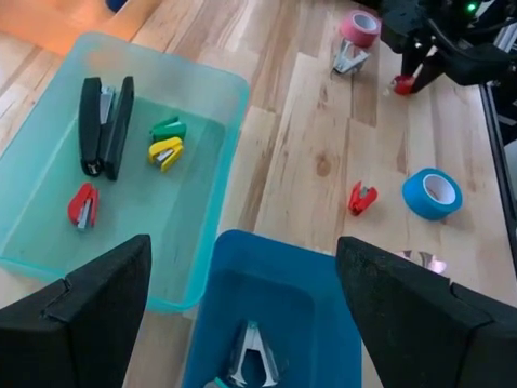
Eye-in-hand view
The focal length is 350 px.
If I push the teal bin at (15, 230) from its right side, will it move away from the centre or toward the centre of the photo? Away from the centre
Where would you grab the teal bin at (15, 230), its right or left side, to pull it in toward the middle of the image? Right
